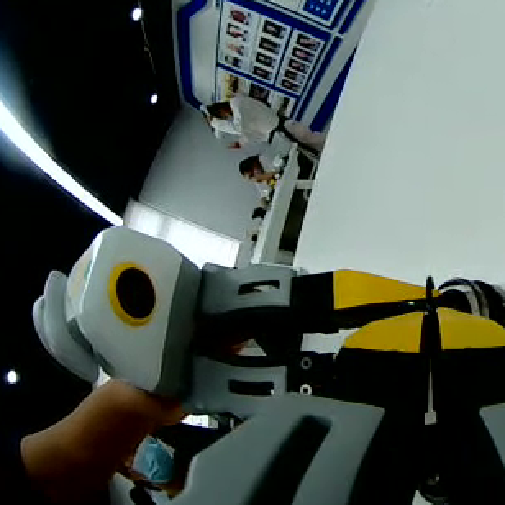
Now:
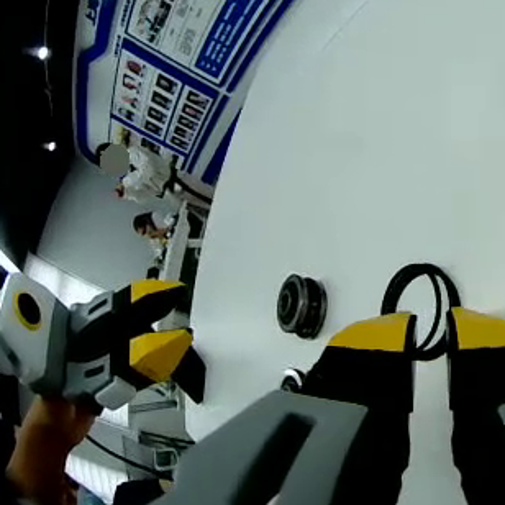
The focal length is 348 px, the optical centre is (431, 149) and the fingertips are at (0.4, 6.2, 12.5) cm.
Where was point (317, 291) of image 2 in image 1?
[497, 298]
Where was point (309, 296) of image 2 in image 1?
[489, 304]
